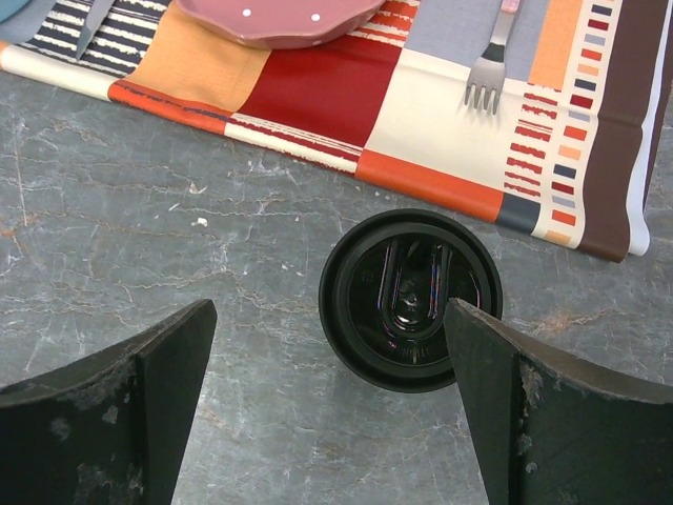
How far does the camera sit from the point at <258, 234> (cm)?
27.0 centimeters
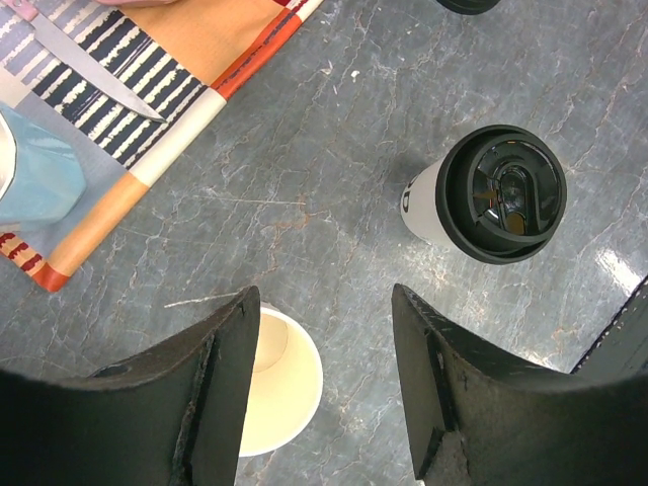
How far does the camera sit from the point at <13, 190> (cm)?
20.8 centimeters
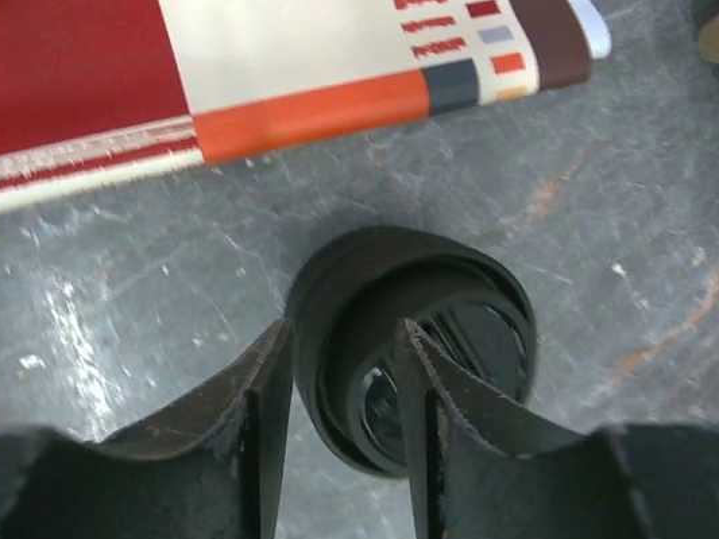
How far does the camera sit from the point at <335, 167> (cm)?
22.3 centimeters
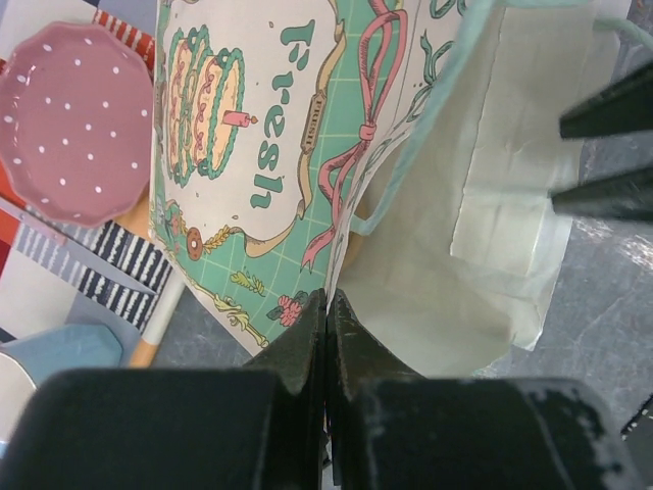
How far does the camera sit from the point at <307, 74> (cm)?
17.7 centimeters
